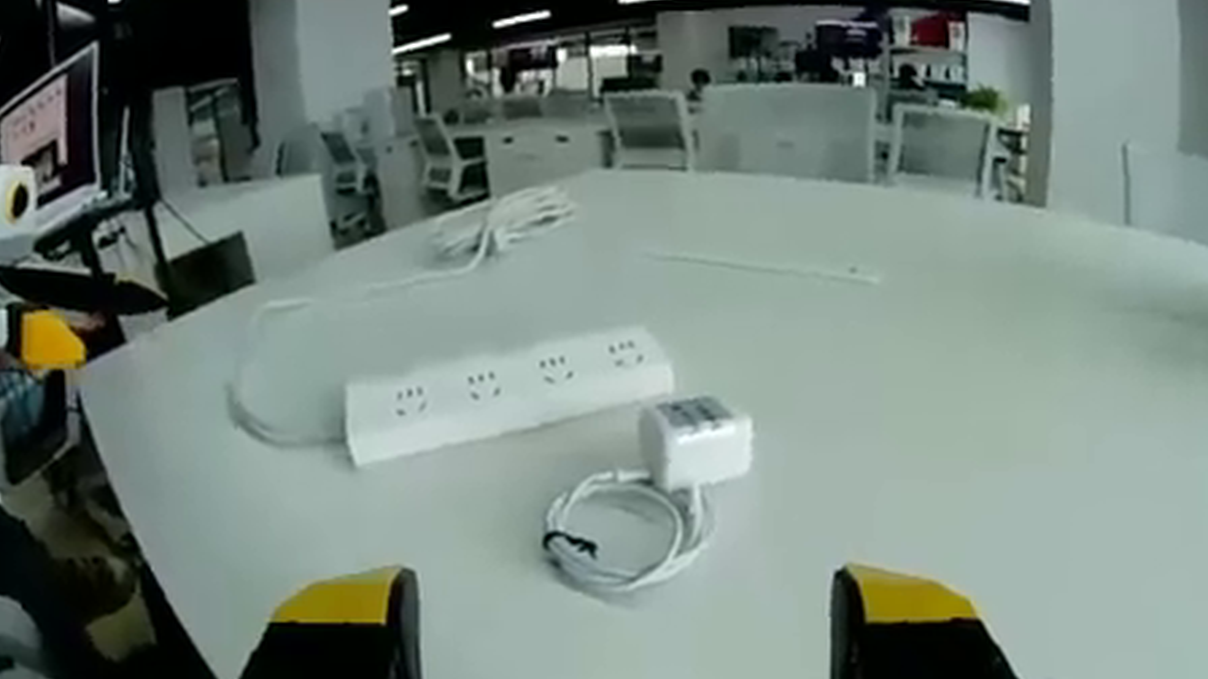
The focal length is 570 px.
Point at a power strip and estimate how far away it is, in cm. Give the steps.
Pixel: (478, 397)
Endpoints: (346, 426), (665, 354)
Span in the image = sqrt((665 - 346)^2 + (426 - 354)^2) = 327 px
Physical span: about 19.9 cm
Depth = focal length * physical span / span in the image = 570 * 19.9 / 327 = 34.7 cm
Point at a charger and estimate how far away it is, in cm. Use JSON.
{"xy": [694, 443], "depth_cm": 25.8}
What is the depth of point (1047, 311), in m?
0.436
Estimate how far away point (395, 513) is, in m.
0.268
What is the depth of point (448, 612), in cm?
20.9
